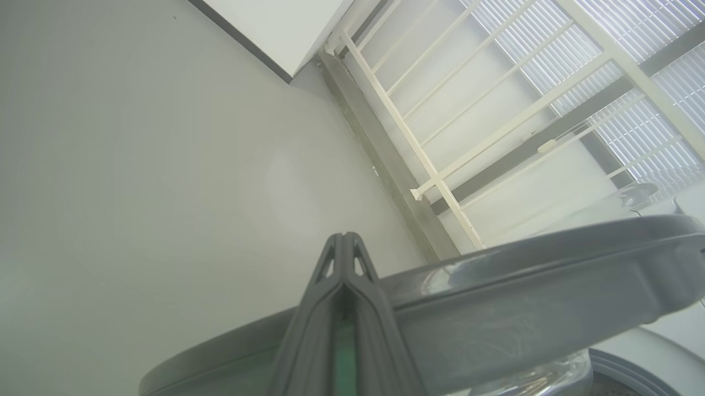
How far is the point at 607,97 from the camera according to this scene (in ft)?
2.766

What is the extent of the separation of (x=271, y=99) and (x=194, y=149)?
1.651 feet

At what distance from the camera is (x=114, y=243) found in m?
0.523

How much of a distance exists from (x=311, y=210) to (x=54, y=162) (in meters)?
0.652

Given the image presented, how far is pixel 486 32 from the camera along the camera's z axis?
1.047m

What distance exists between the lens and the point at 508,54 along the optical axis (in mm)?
1013

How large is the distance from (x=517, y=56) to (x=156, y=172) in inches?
50.18

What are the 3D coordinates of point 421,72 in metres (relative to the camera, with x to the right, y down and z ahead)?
(0.325, -0.561, 1.229)

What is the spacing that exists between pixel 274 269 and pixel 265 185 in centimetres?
28.5

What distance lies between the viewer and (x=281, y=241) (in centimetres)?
79.7

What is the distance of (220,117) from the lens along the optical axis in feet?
3.005

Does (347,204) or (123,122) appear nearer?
(123,122)

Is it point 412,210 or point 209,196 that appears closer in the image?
point 209,196

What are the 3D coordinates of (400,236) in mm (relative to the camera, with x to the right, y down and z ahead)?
(226, 200, 1219)

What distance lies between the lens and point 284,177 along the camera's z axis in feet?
3.127

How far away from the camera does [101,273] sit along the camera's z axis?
48.4 centimetres

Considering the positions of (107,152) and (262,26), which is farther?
(262,26)
